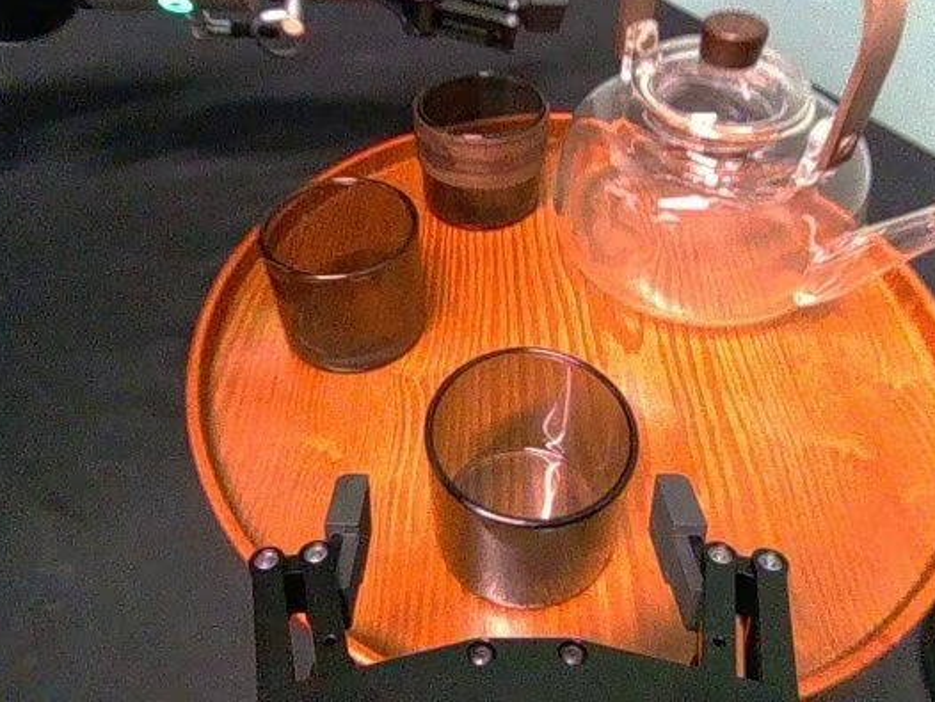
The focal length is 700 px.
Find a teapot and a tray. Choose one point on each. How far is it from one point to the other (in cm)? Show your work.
Teapot: pixel (710, 182), depth ≈ 28.3 cm
Tray: pixel (822, 427), depth ≈ 28.1 cm
Gap across the image ≈ 10.9 cm
Depth gap = 28.3 - 28.1 = 0.2 cm
Straight-line distance = √(gap across the image² + depth gap²) = √(10.9² + 0.2²) = 10.9 cm
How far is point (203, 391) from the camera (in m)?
0.287
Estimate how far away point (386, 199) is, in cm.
30.9
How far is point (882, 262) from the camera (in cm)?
26.7
